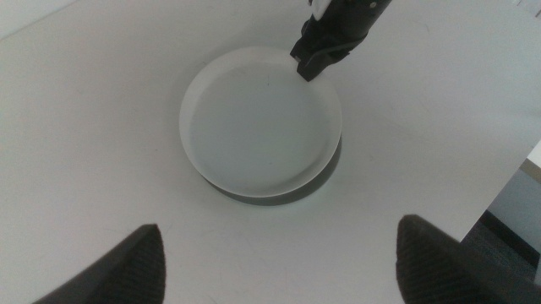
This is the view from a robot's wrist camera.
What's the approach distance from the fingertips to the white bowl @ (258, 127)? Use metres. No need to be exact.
0.38 metres
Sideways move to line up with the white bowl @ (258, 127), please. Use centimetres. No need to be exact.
2 centimetres left
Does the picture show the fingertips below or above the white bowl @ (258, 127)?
below
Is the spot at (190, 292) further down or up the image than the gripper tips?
down
